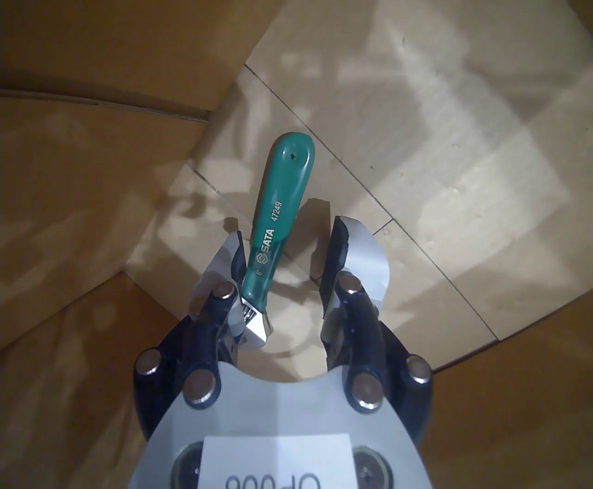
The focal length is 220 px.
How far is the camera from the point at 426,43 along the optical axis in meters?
0.226

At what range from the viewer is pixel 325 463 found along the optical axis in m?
0.063

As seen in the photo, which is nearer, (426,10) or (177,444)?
(177,444)

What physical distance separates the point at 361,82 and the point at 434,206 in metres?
0.177

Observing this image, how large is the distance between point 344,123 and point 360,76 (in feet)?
0.180

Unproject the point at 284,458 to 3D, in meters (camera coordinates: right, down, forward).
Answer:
(-0.001, 0.068, 0.064)

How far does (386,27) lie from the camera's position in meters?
0.231

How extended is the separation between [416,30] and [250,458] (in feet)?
1.218

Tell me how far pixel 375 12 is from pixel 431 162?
181mm

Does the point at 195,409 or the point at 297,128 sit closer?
the point at 195,409

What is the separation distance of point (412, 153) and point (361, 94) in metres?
0.094

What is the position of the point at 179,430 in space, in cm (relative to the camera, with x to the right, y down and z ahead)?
(-3.6, 6.4, 6.9)

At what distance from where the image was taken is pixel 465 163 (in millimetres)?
250

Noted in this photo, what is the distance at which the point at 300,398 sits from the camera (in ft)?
0.250

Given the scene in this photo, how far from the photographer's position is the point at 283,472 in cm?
6.1

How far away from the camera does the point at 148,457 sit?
0.063 metres

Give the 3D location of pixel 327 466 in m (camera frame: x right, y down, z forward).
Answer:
(0.012, 0.070, 0.062)

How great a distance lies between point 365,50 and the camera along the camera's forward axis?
244mm

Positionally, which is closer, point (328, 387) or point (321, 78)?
point (328, 387)

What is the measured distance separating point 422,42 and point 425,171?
14.2 cm

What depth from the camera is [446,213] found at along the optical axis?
0.270 metres
